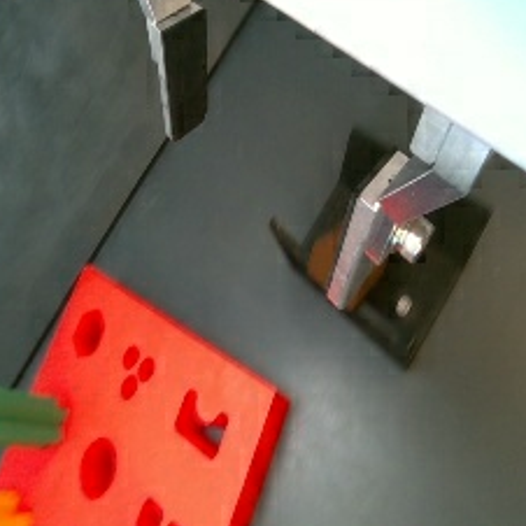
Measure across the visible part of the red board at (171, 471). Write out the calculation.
Real size ~ 18.1 cm
Endpoints: (66, 426), (255, 507)
Size in the image = sqrt((255 - 66)**2 + (507 - 426)**2) = 206 px
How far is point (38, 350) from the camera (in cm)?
44.6
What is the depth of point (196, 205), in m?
0.412
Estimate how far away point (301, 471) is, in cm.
29.9
